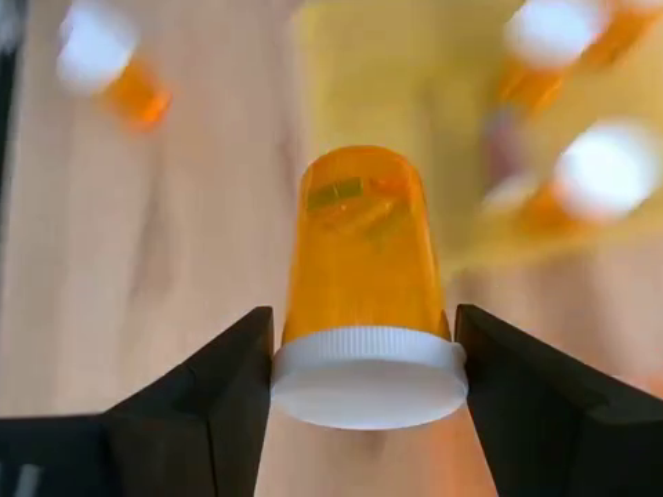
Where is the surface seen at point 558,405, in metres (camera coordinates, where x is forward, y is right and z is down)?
(0.064, 0.032, 0.022)

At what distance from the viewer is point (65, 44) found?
26.4 cm

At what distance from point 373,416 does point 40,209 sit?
30.4cm

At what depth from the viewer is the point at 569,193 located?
9.06 inches

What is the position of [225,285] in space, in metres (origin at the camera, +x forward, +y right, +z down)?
(0.281, -0.067, 0.023)

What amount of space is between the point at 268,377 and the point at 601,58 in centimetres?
31.8

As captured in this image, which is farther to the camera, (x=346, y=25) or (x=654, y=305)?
(x=346, y=25)

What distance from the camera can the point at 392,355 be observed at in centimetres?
8.3

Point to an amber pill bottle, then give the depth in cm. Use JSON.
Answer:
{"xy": [363, 256], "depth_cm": 9.8}

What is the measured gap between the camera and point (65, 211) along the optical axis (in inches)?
12.07

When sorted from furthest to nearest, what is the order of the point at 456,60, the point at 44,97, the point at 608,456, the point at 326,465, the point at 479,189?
the point at 44,97, the point at 456,60, the point at 479,189, the point at 326,465, the point at 608,456

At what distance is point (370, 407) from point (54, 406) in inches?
10.16

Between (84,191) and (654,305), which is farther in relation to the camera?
(84,191)

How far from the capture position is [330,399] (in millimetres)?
96

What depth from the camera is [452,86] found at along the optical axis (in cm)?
30.0

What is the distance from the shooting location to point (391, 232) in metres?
0.104

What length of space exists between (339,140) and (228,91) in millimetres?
90

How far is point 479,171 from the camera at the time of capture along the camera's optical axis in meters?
0.283
